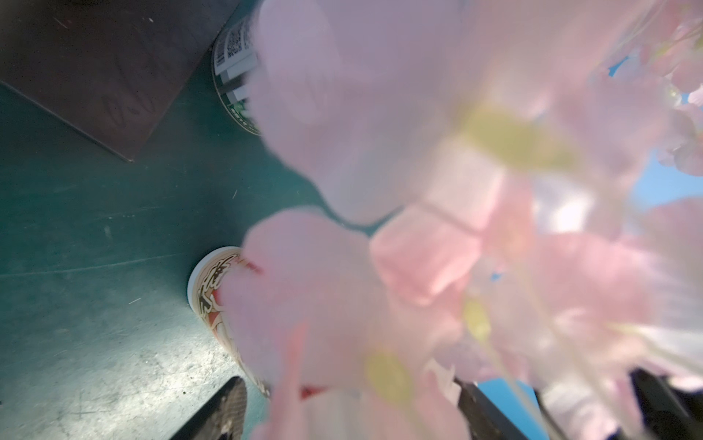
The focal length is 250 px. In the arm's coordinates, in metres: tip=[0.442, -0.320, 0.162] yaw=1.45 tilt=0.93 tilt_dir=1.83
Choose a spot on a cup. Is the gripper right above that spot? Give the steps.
Cup: at (211, 290)
Spot straight below the gripper: (213, 296)
Offset right in the picture ~ 0.000 m
Offset up in the picture ~ 0.004 m
Picture right, in the arm's axes = (cos(yaw), sin(yaw)) = (cos(1.45), sin(1.45)) = (0.121, 0.993)
Picture up, in the arm's axes = (-sin(yaw), cos(yaw)) = (-0.993, 0.121)
Move = offset right * picture right + offset up * picture up = 0.000 * (0.121, 0.993) + 0.004 * (-0.993, 0.121) = (-0.004, 0.000) m
Goal = tip + move = (0.442, -0.320) + (-0.004, 0.000) = (0.438, -0.320) m
Distance to move = sqrt((-0.004)**2 + 0.000**2) = 0.004 m
Lined up (within 0.02 m)? 0.004 < 0.02, so yes
